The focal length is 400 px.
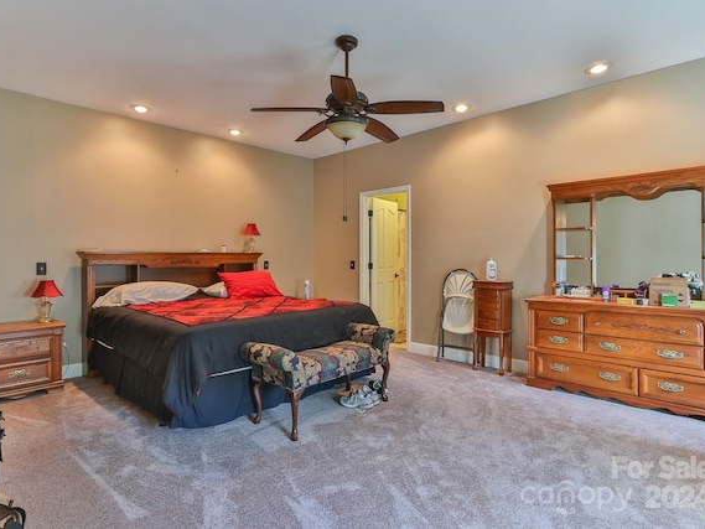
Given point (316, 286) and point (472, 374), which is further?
point (316, 286)

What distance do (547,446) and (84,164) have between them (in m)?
4.76

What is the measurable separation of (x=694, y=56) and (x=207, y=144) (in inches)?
192

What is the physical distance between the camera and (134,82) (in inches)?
135

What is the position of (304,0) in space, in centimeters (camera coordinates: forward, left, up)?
(238, 29, 159)

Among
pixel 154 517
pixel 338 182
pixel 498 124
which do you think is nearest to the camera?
pixel 154 517

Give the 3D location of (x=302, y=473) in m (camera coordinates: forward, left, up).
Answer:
(2.14, 0.27, -1.13)

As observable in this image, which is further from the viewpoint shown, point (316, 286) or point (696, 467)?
point (316, 286)

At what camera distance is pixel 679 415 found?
2965 millimetres

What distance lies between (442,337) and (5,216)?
4.59 meters

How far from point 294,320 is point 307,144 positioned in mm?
3037

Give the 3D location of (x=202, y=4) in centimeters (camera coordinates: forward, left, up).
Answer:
(240, 92, 159)

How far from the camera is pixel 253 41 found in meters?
2.83

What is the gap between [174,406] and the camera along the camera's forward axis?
2.51 meters

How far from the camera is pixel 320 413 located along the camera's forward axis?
299cm

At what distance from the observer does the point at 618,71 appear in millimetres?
3385

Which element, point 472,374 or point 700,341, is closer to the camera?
point 700,341

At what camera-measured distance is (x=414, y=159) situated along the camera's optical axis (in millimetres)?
4973

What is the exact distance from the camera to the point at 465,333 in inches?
180

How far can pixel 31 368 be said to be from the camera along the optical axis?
10.9 ft

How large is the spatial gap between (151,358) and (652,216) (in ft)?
13.8

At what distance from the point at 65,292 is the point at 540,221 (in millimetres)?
4815

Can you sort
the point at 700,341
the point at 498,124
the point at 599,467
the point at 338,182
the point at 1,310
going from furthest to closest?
1. the point at 338,182
2. the point at 498,124
3. the point at 1,310
4. the point at 700,341
5. the point at 599,467
